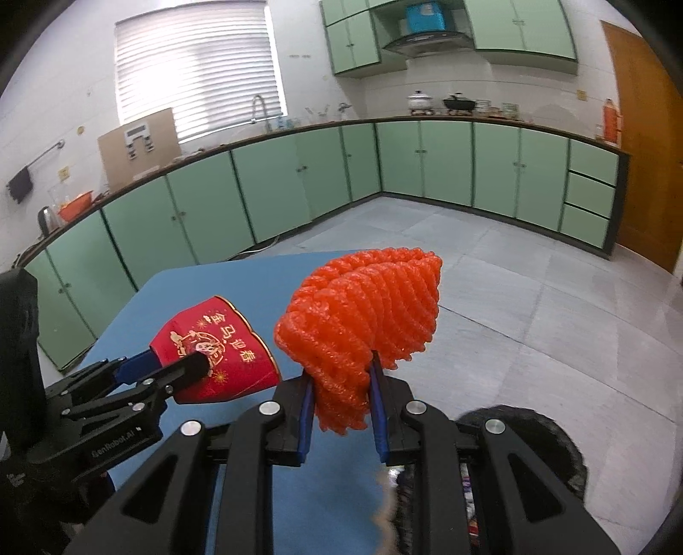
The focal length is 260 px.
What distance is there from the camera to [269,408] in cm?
7.5

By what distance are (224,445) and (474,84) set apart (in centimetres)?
273.4

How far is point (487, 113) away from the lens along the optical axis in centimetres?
140.4

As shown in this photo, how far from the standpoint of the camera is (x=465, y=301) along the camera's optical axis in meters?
1.074

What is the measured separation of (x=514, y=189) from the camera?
58.79 inches

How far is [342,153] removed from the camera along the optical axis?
196.7cm

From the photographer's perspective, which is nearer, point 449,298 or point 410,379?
point 410,379

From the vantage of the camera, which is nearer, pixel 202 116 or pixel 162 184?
pixel 162 184

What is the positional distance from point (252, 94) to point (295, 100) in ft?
1.468

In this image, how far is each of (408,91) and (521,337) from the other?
2582 mm

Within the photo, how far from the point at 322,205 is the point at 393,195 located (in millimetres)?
780

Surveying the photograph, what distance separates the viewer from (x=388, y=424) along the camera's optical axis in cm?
7.1

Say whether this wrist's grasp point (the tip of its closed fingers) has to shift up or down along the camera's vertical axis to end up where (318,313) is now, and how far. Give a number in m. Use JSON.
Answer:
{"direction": "up", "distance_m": 0.028}

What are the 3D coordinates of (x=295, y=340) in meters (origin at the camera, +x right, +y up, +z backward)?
(-0.018, -0.020, -0.101)

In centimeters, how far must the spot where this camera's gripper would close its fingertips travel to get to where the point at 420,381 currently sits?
76.2

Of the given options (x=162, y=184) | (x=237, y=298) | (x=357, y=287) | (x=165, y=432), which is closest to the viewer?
(x=357, y=287)

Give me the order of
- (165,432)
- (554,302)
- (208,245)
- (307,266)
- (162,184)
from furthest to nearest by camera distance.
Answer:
(208,245) → (162,184) → (554,302) → (307,266) → (165,432)

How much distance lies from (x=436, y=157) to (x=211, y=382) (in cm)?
221.3

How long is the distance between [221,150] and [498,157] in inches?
73.70

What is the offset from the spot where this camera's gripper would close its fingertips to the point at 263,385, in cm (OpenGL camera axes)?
(-5.7, -3.1, -4.3)

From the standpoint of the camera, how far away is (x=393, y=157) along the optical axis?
7.026ft

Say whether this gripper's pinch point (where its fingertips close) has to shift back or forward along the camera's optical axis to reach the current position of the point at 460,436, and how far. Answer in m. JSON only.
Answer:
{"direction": "back", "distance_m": 0.065}

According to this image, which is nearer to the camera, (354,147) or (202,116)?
(202,116)

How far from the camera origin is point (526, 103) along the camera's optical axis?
135.1 centimetres

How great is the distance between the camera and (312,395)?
0.309 ft

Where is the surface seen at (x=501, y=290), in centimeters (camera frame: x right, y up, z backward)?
(76.8, 0.5, -109.7)

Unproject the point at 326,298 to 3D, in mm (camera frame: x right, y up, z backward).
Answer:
(-7, -3, -109)
